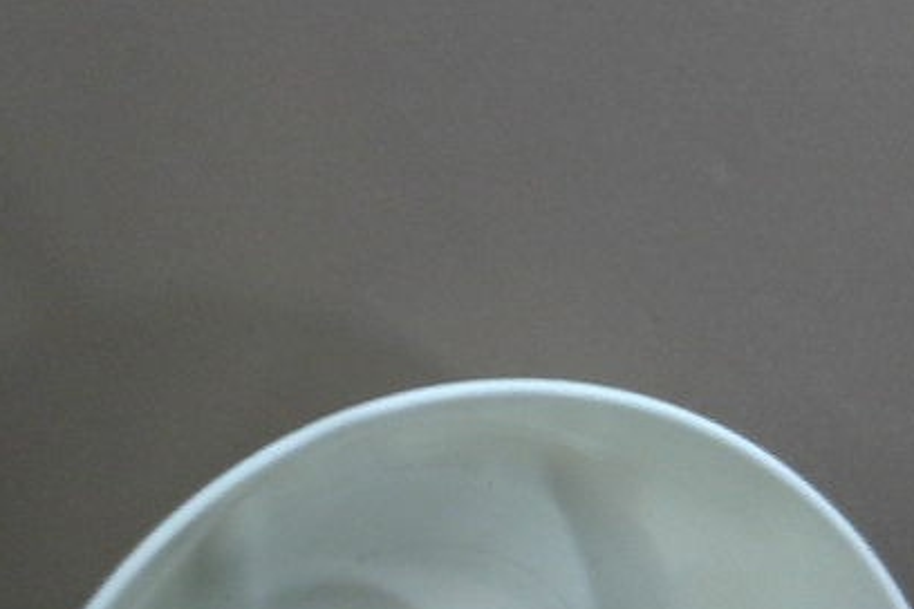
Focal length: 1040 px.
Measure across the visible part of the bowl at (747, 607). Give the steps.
Actual span ≈ 10.2 cm
Edge pixels: (106, 583), (892, 583)
Span in pixels = 892 - 106 = 786 px
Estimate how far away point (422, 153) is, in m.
0.170
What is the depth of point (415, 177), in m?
0.169
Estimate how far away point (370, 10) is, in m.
0.169
